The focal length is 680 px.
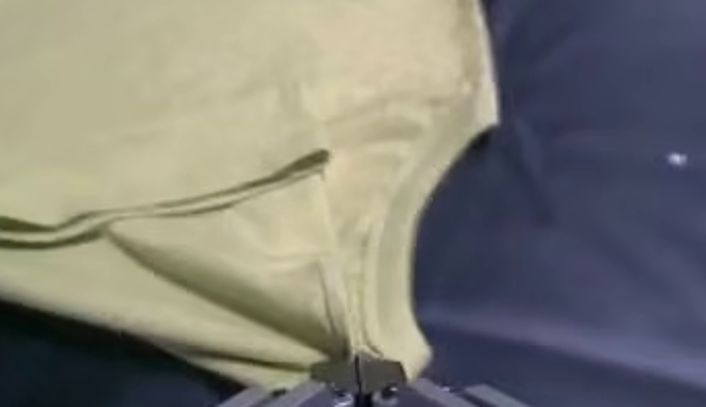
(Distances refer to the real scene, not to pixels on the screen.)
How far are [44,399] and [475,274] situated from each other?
0.615 feet

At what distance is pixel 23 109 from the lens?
37.6 centimetres

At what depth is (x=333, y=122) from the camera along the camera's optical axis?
0.329 m

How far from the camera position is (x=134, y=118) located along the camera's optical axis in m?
0.360

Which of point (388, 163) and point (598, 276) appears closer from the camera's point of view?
point (598, 276)

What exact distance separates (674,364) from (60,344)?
248 millimetres

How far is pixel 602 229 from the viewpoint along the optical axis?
0.288 m

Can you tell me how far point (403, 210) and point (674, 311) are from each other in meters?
0.114

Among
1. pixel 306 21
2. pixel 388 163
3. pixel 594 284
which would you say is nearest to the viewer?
pixel 594 284

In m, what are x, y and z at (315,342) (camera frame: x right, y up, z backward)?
(-0.015, -0.053, -0.258)

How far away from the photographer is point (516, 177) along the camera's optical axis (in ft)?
1.024

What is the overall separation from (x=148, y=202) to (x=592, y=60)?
0.233m

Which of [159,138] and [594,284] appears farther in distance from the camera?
[159,138]

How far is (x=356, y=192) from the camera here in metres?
0.304

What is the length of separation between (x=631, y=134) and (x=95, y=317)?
254mm

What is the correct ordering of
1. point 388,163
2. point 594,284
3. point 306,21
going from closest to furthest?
point 594,284 < point 388,163 < point 306,21

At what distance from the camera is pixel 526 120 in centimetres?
33.3

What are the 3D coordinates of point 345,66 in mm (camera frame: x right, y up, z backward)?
(-4, 73, -361)

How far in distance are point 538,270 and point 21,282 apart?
0.227m

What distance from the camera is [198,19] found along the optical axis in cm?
40.1

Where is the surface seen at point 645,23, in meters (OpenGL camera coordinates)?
(0.155, 0.095, -0.365)

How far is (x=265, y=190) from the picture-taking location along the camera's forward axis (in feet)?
0.979

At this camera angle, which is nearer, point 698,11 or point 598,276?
point 598,276
